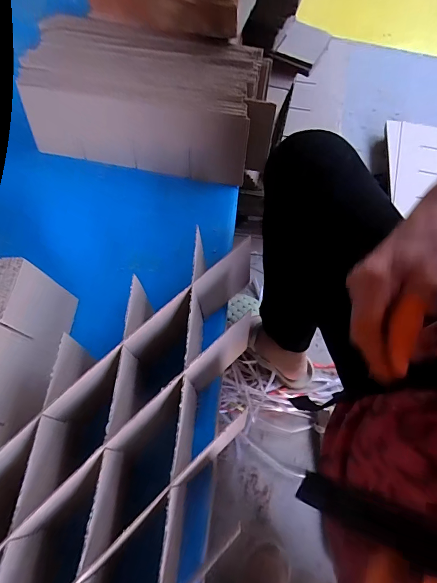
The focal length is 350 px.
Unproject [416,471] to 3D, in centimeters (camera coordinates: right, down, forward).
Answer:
(13.9, 12.6, 24.9)

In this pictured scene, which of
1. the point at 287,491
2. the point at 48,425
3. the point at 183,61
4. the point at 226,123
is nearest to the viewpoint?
the point at 48,425

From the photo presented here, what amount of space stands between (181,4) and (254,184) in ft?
1.033

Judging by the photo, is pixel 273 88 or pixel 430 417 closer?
pixel 430 417

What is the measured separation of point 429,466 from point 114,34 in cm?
72.2

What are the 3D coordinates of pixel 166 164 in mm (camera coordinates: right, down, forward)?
(-80, -198, 552)

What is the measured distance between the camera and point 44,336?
0.402 metres

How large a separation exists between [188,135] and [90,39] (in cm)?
27.0

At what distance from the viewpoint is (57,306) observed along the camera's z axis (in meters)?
0.432

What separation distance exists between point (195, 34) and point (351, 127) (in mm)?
619

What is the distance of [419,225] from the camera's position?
261 mm

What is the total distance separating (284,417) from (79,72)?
681 millimetres

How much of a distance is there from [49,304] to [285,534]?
1.786ft

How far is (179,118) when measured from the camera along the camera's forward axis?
50.1 centimetres

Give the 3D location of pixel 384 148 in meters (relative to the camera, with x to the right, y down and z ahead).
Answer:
(0.470, -0.405, 1.001)

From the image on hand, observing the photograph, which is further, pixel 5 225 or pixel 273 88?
pixel 273 88

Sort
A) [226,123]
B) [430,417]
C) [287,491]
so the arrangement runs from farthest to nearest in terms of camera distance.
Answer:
[287,491]
[226,123]
[430,417]

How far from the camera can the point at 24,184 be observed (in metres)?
0.593

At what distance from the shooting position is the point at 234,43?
0.561 meters

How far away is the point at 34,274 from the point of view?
0.401 meters

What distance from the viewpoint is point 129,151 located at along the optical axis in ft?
1.811

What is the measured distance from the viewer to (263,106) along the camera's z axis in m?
0.500

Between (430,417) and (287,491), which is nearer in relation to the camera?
(430,417)
